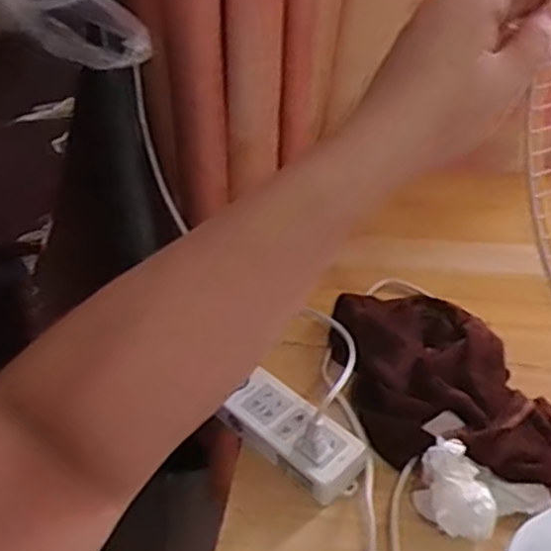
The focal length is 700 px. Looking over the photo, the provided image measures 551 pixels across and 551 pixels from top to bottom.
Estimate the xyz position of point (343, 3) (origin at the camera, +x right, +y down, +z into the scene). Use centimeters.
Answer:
(7.7, -30.7, 77.6)

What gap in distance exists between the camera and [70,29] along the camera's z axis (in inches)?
22.64

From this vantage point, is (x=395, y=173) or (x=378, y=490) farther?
(x=378, y=490)

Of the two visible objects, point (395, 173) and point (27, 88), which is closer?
point (395, 173)

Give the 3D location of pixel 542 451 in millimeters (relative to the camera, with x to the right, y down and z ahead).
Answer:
(218, 143, 577)

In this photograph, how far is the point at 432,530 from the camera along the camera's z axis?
557 mm

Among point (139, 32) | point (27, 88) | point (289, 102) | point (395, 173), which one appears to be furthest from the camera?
point (289, 102)

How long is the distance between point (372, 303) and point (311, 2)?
32.2 cm

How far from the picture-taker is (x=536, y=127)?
37.4 cm

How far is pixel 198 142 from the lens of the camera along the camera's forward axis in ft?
2.424

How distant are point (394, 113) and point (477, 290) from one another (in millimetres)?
506

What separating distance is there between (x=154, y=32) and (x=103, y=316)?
1.509 feet

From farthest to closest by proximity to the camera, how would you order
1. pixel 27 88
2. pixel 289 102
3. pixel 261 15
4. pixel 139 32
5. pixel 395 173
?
pixel 289 102 > pixel 261 15 > pixel 139 32 > pixel 27 88 > pixel 395 173

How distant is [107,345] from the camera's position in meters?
0.318

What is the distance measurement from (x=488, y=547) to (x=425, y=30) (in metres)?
0.408

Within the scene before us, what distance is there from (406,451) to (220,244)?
1.131 feet

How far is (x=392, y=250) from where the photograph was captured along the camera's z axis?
82.3 cm

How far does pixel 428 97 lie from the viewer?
30.8cm

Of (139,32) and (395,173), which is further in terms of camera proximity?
(139,32)

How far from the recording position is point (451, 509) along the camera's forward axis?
0.534 meters

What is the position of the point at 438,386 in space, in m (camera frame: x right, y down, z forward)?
(0.141, 0.095, 0.608)

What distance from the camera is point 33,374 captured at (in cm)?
31.7

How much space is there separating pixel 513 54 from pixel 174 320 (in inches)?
7.78
